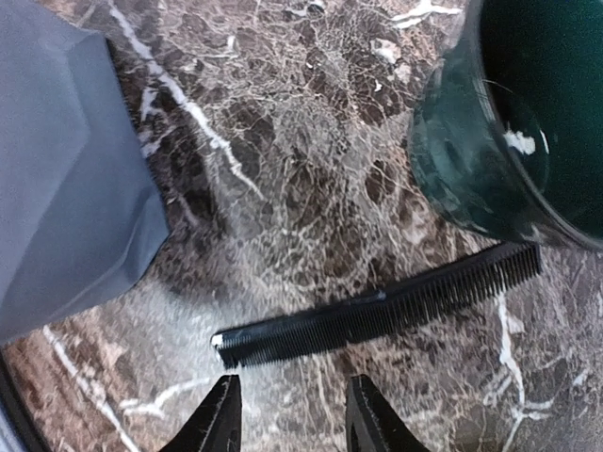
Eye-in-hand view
* **shift to point the fingers at the long black comb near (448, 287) (millimeters; use signs: + is left and down):** (-73, -2)
* **the long black comb offset from the gripper tips along pointing direction (millimeters):** 51
